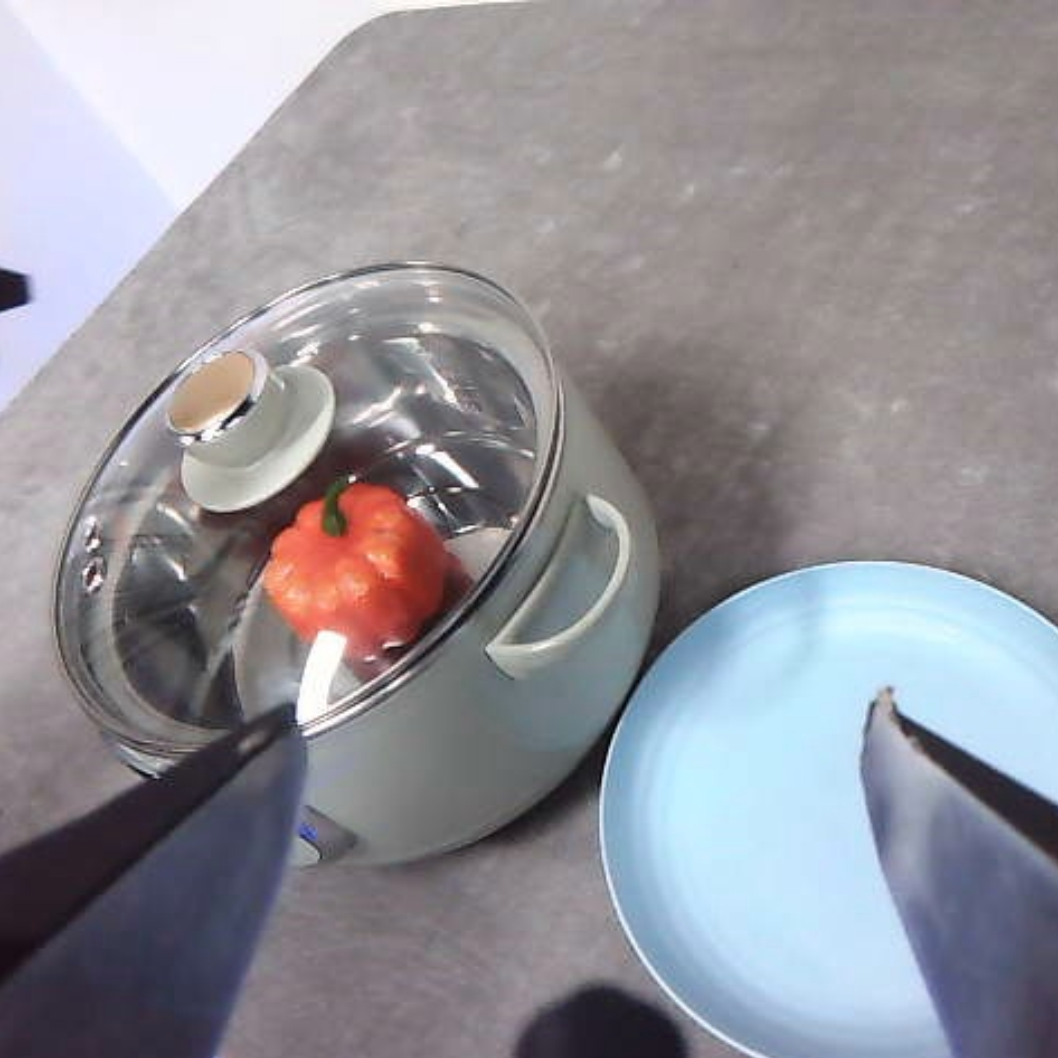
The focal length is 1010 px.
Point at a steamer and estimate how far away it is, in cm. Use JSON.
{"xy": [526, 674], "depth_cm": 37.0}
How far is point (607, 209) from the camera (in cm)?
67.7
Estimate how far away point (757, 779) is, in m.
0.418
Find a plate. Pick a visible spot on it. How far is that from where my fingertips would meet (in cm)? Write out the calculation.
Where the fingertips would meet: pixel (585, 728), depth ≈ 13.4 cm
Plate: pixel (837, 875), depth ≈ 38.5 cm
Ahead = object depth - fingertip depth = 38.5 - 13.4 = 25.1 cm
Right of the fingertips ≈ 9.6 cm
Down from the fingertips ≈ 10.4 cm
Distance = √(ahead² + right² + down²) = √(25.1² + 9.6² + 10.4²) = 28.8 cm
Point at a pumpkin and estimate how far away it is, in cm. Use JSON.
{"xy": [361, 567], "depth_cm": 43.0}
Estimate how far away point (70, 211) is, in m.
1.398
